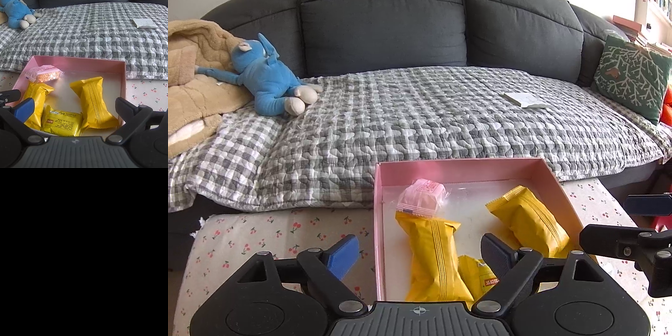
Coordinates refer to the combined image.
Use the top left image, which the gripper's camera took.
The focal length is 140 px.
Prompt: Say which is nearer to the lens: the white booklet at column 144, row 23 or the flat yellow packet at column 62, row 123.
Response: the flat yellow packet

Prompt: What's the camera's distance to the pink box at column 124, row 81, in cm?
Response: 27.0 cm

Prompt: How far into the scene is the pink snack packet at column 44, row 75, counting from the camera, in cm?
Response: 31.0 cm

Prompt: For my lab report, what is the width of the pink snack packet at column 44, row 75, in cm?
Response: 4.1 cm

